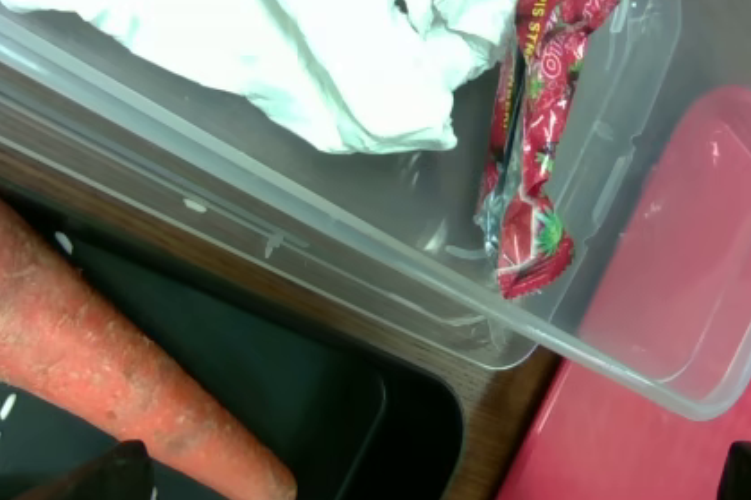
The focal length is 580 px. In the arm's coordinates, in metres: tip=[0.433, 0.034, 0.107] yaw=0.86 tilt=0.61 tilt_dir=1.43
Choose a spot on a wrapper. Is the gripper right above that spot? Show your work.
Wrapper: at (540, 120)
Going straight down, the gripper lands at: (265, 322)
Offset right in the image: about 0.095 m
Offset up in the image: about 0.069 m
Image right, in the arm's axes = (cos(yaw), sin(yaw)) = (cos(0.86), sin(0.86)) = (0.652, 0.758)
Image up, in the arm's axes = (-sin(yaw), cos(yaw)) = (-0.758, 0.652)
Move = offset right * image right + offset up * image up = 0.095 * (0.652, 0.758) + 0.069 * (-0.758, 0.652) = (0.010, 0.117) m
Goal = tip + move = (0.433, 0.034) + (0.010, 0.117) = (0.443, 0.151) m
Distance to move = sqrt(0.010^2 + 0.117^2) = 0.117 m
Lined up (within 0.02 m)? 0.117 >= 0.02, so no
